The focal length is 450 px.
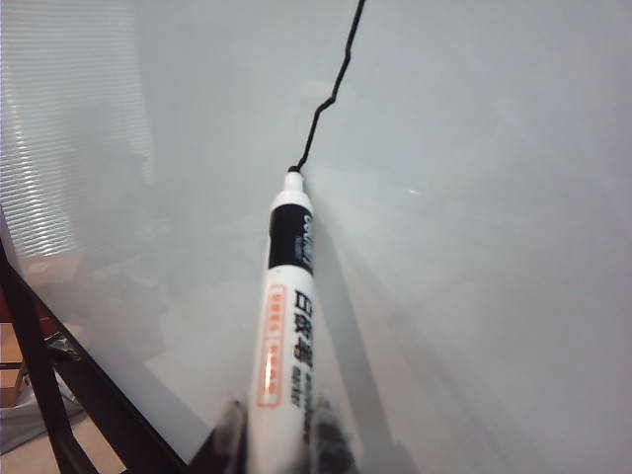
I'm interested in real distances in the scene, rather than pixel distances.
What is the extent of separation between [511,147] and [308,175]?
3.11 inches

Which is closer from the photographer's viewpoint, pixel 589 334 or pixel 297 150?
pixel 589 334

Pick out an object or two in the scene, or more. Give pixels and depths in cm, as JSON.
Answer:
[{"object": "whiteboard", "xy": [473, 197], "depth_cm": 13.1}, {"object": "pen", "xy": [285, 315], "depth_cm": 11.4}]

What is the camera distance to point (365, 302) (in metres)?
0.17

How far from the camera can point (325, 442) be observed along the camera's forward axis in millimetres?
83

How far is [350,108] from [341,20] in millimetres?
27

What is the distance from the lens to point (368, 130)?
150 millimetres

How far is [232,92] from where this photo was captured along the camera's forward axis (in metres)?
0.20

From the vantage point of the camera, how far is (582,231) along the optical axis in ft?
0.37

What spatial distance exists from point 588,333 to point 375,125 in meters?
0.09

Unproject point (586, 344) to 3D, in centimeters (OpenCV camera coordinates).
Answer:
(7.0, 2.9, 12.0)

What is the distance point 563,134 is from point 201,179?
172mm

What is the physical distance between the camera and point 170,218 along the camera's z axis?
27.0 centimetres

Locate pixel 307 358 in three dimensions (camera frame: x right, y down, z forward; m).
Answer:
(-0.003, 0.030, 0.108)

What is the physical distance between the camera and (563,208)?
4.52 inches

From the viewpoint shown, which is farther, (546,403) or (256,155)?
(256,155)

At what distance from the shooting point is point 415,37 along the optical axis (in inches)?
5.12

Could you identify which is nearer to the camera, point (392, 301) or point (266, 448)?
point (266, 448)
